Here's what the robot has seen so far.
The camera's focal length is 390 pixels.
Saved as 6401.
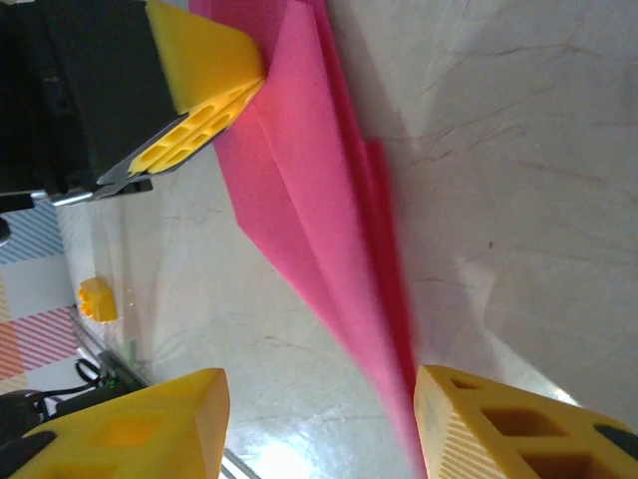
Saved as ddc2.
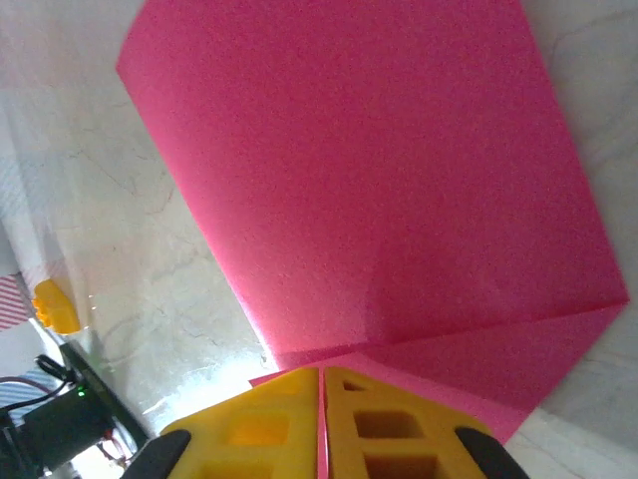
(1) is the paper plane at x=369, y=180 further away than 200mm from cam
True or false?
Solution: false
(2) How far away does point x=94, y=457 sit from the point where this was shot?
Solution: 483mm
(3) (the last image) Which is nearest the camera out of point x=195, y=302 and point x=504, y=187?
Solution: point x=504, y=187
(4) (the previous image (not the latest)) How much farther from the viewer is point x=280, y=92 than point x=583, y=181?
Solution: 59mm
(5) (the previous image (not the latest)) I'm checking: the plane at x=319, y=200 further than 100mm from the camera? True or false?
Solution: true
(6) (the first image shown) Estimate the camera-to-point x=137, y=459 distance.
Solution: 57mm
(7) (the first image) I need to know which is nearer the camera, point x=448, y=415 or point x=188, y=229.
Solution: point x=448, y=415
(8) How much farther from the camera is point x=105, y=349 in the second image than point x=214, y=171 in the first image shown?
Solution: 150mm
